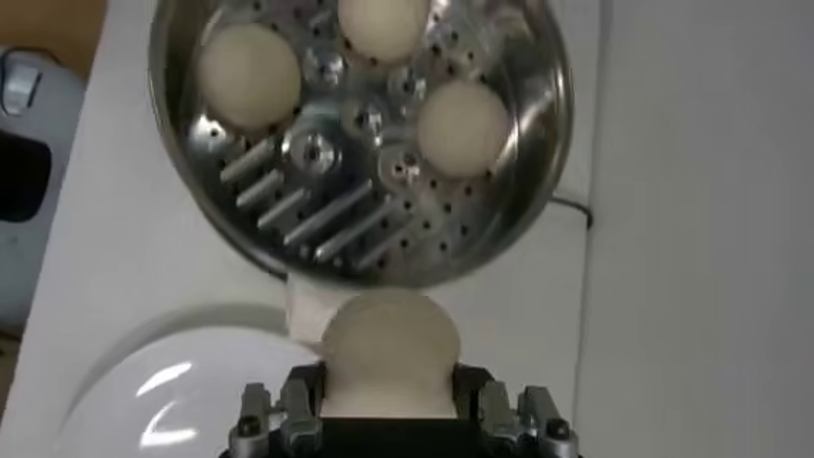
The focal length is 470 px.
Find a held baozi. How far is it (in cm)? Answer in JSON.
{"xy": [386, 352], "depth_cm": 21.6}
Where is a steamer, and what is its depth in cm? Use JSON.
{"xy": [531, 185], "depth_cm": 34.8}
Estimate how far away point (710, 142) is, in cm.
43.3
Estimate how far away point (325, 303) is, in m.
0.31
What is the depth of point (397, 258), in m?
0.38
